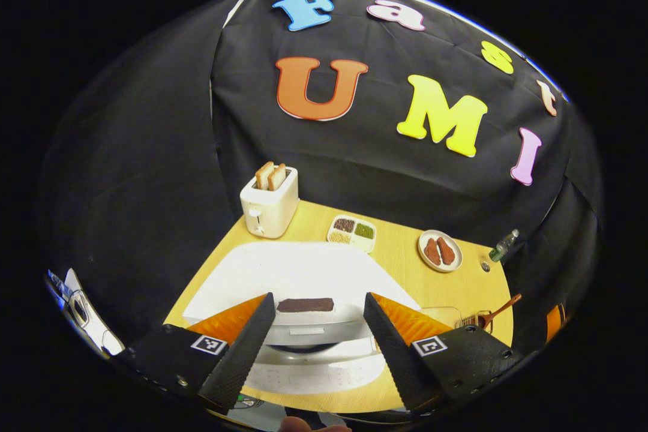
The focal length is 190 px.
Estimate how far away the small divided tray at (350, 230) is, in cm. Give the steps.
Real span ~ 14.9 cm
Edge pixels: (330, 226), (375, 239)
Span in the image = sqrt((375 - 330)**2 + (239 - 226)**2) = 47 px
Distance = focal length * real span / span in the image = 190 * 14.9 / 47 = 60.2 cm
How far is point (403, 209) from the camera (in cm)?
76.9
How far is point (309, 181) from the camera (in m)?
0.76
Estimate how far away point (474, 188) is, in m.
0.62
